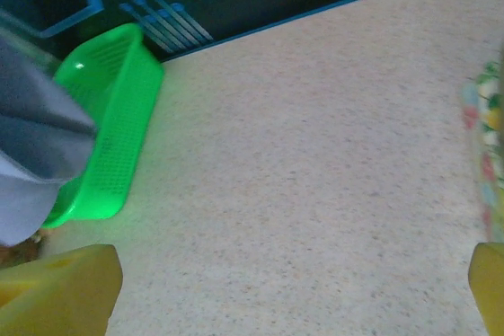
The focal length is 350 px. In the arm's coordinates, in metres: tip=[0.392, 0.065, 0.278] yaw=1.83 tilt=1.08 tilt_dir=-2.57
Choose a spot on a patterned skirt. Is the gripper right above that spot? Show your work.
Patterned skirt: at (483, 159)
Where the gripper would land: (453, 313)
Offset right in the picture ≈ 0.055 m
Offset up in the picture ≈ 0.119 m
Picture right, in the arm's axes = (cos(yaw), sin(yaw)) = (cos(1.83), sin(1.83)) = (-0.256, 0.967)
Picture up, in the arm's axes = (-sin(yaw), cos(yaw)) = (-0.967, -0.256)
Move = offset right × picture right + offset up × picture up = 0.055 × (-0.256, 0.967) + 0.119 × (-0.967, -0.256) = (-0.129, 0.023) m
Target = tip + move = (0.392, 0.065) + (-0.129, 0.023) = (0.263, 0.088) m
Distance to move = √((-0.129)² + 0.023²) = 0.131 m
Lined up (within 0.02 m)? 0.131 ≥ 0.02, so no
